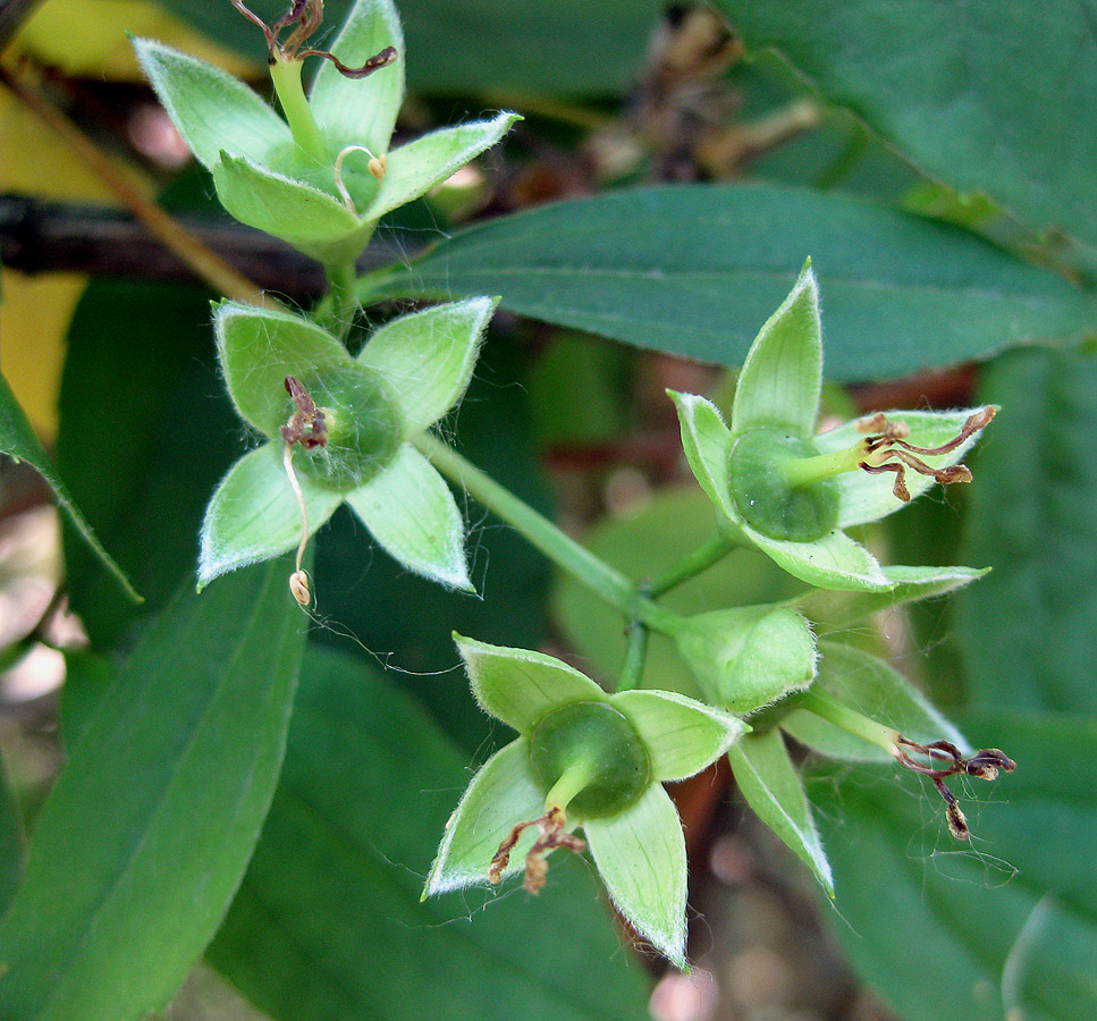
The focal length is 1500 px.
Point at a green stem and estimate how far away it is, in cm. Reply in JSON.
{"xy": [548, 537], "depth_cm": 8.0}
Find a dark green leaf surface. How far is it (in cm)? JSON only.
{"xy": [749, 270], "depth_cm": 9.1}
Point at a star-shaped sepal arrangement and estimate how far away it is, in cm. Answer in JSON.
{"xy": [811, 466], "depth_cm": 7.3}
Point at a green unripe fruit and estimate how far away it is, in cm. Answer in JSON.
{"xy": [351, 427], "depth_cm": 7.4}
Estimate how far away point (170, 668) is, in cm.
7.9
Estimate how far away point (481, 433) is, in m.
0.109
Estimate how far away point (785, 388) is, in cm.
7.5
